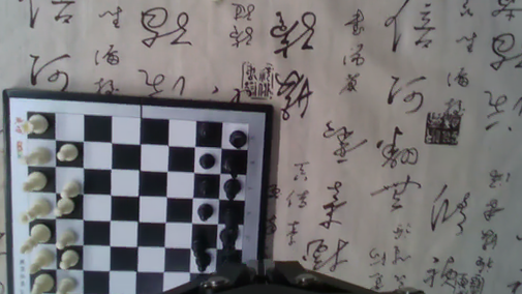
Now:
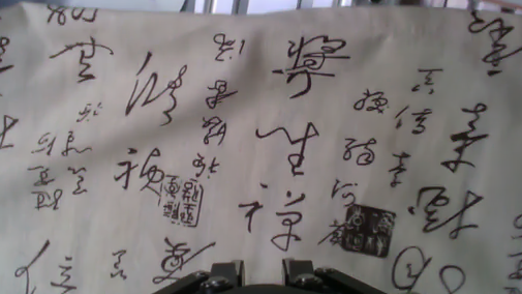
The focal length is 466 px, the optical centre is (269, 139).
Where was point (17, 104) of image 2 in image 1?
out of view
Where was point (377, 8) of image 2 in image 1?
out of view
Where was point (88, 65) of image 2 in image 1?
out of view
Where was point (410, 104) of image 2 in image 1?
out of view
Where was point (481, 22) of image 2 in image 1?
out of view
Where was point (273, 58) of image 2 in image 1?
out of view
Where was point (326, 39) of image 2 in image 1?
out of view
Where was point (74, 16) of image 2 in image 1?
out of view
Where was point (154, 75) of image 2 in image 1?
out of view
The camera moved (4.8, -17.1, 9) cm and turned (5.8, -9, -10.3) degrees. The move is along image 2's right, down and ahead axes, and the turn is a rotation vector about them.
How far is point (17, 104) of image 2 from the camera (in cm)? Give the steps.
In image 1: out of view, so can't triangulate
Depth by eye ≈ 30.5 cm
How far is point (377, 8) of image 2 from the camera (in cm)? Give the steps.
In image 1: out of view, so can't triangulate
Depth by eye ≈ 27.5 cm
